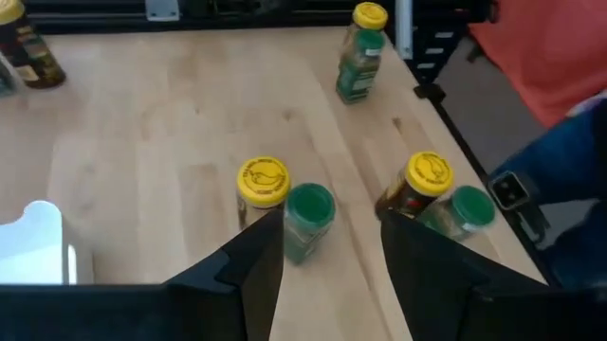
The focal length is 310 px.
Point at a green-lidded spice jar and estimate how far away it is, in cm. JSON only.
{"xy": [358, 67], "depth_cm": 44.0}
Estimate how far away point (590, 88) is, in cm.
170.6
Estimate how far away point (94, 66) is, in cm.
45.6
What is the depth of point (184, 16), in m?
0.521
